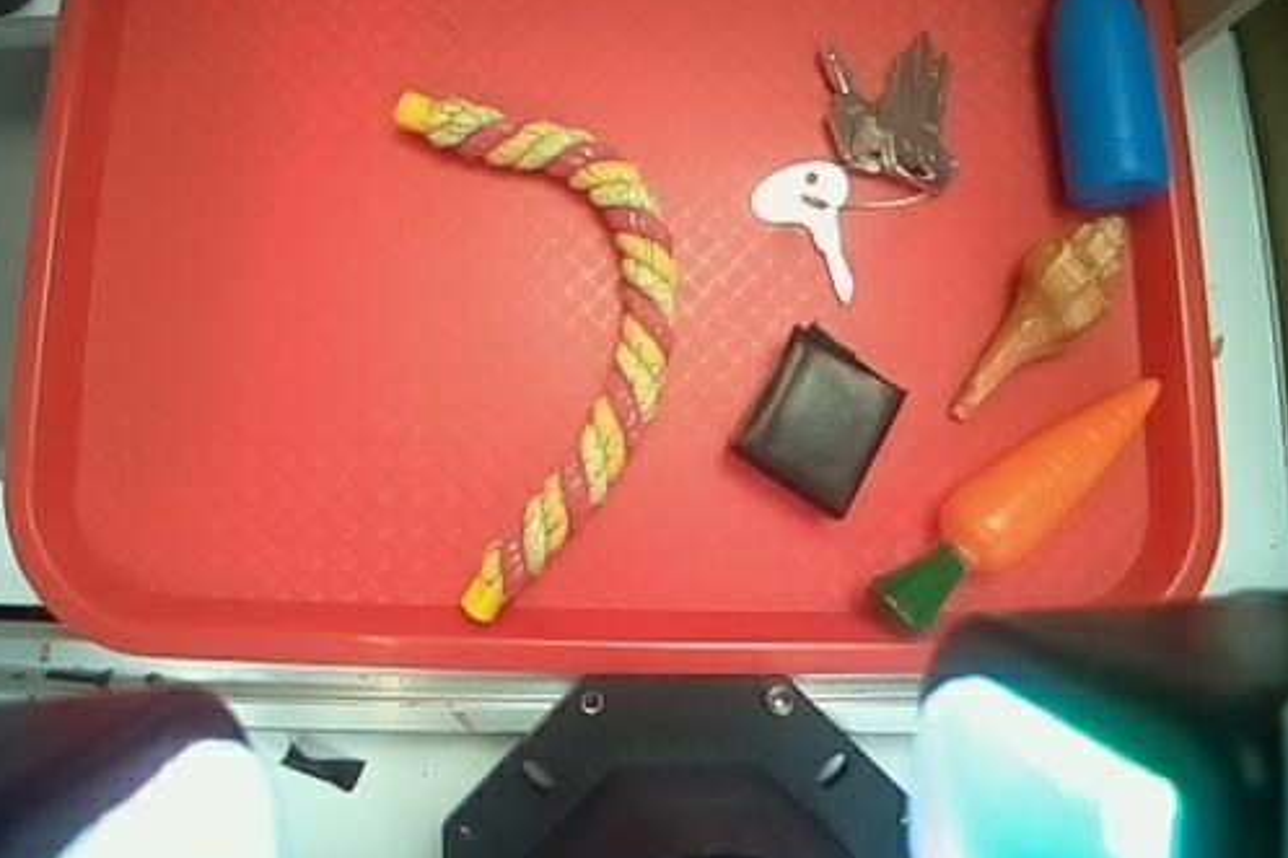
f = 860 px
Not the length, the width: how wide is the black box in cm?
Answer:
4.1 centimetres
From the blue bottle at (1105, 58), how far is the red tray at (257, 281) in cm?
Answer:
31.0 centimetres
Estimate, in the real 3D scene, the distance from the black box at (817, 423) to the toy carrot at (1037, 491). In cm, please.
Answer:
7.9 centimetres
